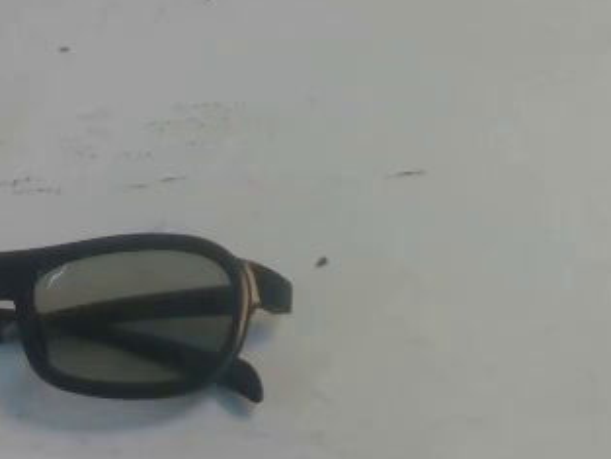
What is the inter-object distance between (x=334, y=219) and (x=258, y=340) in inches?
2.13

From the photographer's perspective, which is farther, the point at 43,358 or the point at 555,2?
the point at 555,2

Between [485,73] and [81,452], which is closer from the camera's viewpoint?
[81,452]

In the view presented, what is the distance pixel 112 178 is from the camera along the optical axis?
1.284ft

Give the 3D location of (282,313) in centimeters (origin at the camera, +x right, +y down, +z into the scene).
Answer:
(-0.7, 2.4, 32.9)

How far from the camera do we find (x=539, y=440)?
287 mm

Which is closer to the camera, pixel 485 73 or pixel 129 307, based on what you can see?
pixel 129 307

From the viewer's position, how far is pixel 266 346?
0.32 meters

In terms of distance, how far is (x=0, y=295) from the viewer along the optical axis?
331 millimetres

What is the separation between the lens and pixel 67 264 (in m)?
0.33

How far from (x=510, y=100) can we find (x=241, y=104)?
0.307 feet

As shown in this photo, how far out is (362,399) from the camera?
0.30 meters

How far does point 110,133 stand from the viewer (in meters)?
0.41

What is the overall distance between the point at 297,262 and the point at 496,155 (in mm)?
77

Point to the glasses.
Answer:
(20, 323)

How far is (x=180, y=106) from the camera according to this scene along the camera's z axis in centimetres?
42.1

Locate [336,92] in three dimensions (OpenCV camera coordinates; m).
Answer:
(0.011, -0.048, 0.415)

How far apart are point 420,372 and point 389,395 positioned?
0.01 metres
